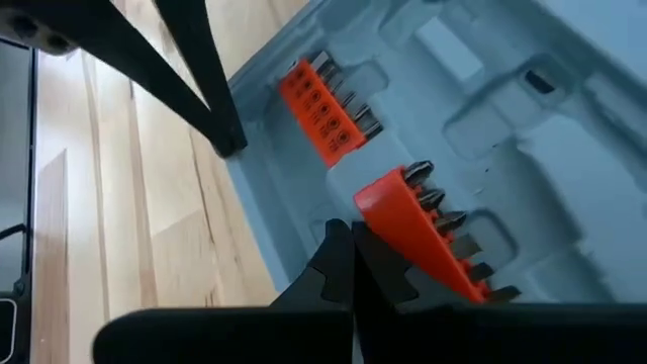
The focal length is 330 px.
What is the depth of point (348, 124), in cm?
12.6
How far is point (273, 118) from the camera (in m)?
0.149
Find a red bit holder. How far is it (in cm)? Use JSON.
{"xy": [398, 220], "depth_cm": 10.0}
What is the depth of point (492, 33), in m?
0.110
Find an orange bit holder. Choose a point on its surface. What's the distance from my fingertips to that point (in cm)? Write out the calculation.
Where the fingertips would meet: at (353, 239), depth ≈ 10.9 cm
Orange bit holder: at (336, 135), depth ≈ 12.7 cm
Ahead = object depth − fingertip depth = 12.7 − 10.9 = 1.8 cm
Right of the fingertips ≈ -0.5 cm
Down from the fingertips ≈ -3.7 cm
Distance = √(ahead² + right² + down²) = √(1.8² + (-0.5)² + (-3.7)²) = 4.1 cm
